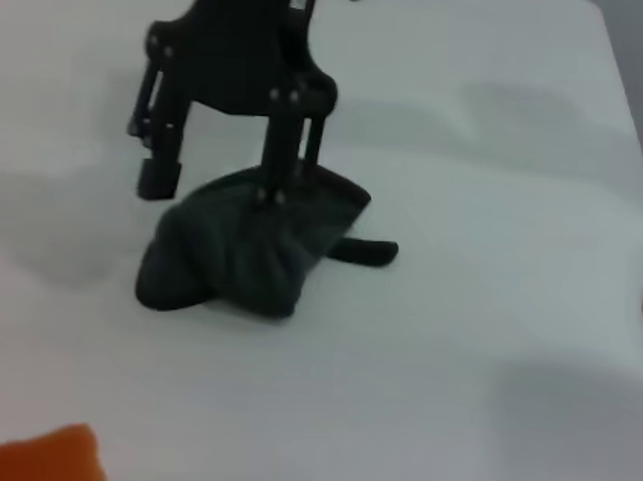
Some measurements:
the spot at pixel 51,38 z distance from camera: 63 cm
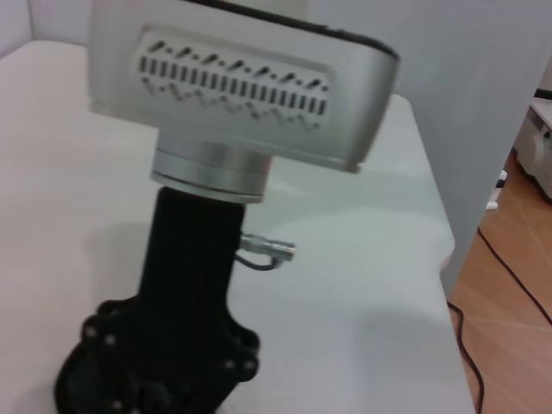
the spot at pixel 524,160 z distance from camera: 245 cm
